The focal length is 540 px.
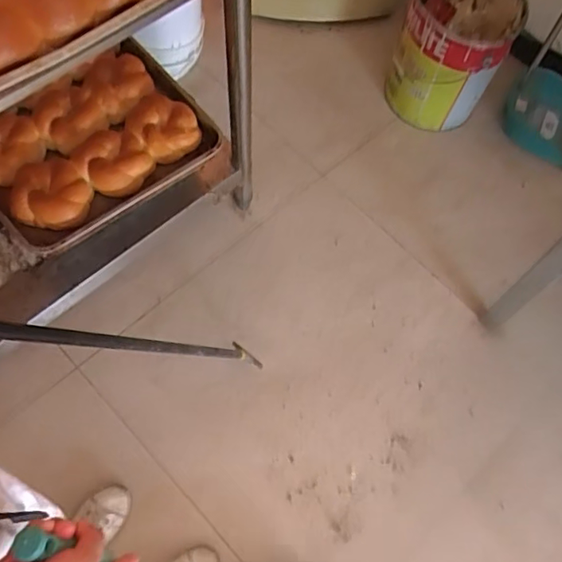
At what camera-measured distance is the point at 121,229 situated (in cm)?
120.8

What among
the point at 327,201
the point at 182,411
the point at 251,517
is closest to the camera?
the point at 251,517

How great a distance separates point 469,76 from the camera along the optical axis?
133.8 cm

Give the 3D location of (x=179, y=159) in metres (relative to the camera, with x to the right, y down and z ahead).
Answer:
(-0.193, -0.229, 1.031)

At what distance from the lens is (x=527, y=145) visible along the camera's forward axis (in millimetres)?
1538

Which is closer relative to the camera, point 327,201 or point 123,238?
point 123,238

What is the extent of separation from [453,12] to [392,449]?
1146 millimetres

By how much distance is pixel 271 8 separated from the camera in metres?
2.058

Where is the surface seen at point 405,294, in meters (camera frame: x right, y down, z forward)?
(0.302, 0.033, 1.294)

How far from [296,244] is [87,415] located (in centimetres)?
66.0

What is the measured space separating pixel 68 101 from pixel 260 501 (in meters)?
0.886

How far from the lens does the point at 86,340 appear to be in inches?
25.52

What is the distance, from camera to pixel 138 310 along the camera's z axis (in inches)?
51.43

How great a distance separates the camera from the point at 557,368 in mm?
1170

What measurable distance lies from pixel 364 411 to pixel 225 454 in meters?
0.317

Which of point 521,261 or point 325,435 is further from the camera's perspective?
point 521,261

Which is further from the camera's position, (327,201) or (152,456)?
(327,201)

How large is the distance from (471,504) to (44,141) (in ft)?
3.646

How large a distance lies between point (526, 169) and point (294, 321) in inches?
30.92

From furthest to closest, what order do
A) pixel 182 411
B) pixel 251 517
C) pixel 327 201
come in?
1. pixel 327 201
2. pixel 182 411
3. pixel 251 517

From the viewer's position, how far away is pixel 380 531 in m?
1.117

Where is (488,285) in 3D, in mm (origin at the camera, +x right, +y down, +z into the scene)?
(551, 13, 1413)

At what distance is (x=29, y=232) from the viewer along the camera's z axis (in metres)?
0.944
